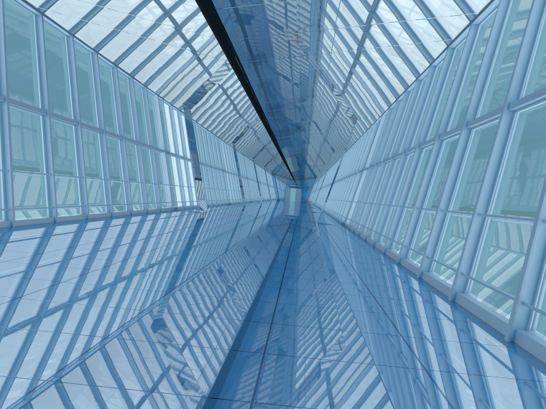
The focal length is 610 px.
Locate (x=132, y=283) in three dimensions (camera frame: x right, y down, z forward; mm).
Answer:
(-1375, 718, 6641)

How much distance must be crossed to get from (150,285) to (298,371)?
2915 millimetres

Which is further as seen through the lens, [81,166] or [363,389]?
[81,166]

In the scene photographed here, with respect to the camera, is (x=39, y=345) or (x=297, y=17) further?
(x=297, y=17)

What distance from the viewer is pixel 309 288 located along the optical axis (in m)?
7.40

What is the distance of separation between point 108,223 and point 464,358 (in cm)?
1134

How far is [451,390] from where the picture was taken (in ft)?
12.8

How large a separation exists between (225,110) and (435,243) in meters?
15.6

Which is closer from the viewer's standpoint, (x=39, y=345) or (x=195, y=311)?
(x=39, y=345)

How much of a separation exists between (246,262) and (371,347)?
15.8ft

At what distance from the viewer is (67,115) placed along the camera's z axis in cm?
3257

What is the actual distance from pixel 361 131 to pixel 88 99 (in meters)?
16.1

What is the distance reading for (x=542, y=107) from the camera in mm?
28072

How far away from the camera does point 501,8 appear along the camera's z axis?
934 centimetres

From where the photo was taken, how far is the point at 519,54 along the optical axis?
7374mm

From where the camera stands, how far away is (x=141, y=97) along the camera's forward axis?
128 feet

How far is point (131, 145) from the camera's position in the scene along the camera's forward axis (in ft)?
117

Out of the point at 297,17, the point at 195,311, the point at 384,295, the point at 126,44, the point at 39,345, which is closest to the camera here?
the point at 39,345

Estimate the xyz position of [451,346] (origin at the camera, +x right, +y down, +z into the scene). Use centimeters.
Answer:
(133, 99, 509)

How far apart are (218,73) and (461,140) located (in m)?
7.34

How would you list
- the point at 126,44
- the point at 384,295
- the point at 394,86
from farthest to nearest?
the point at 394,86 → the point at 126,44 → the point at 384,295

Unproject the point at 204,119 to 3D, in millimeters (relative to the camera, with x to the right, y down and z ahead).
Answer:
(-3524, -4175, 31593)

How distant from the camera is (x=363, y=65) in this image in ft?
47.7
